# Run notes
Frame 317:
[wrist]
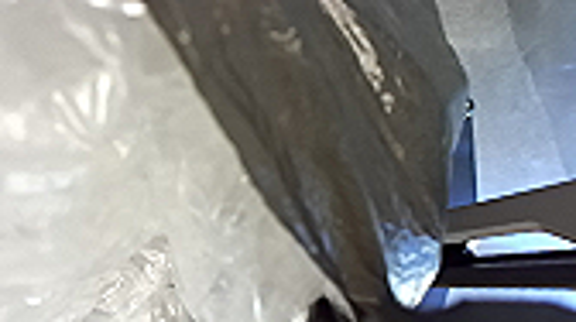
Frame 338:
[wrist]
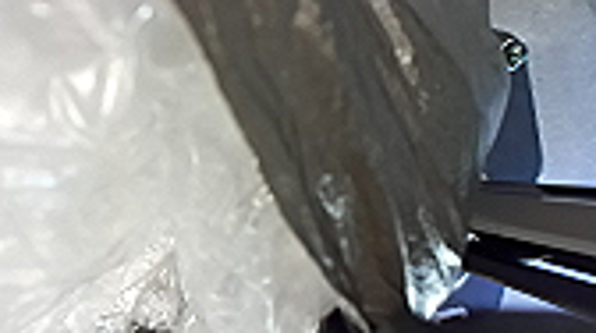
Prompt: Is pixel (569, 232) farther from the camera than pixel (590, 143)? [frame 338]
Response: No.

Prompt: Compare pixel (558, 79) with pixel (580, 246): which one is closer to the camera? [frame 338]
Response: Pixel (580, 246).

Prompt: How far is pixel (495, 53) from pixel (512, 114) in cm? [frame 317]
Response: 26.1 centimetres.

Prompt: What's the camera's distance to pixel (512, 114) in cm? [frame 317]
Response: 123.1 centimetres.

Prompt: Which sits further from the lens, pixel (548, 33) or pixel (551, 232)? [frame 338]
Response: Pixel (548, 33).

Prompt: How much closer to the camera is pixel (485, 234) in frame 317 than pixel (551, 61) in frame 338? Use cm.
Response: 75.2 centimetres.

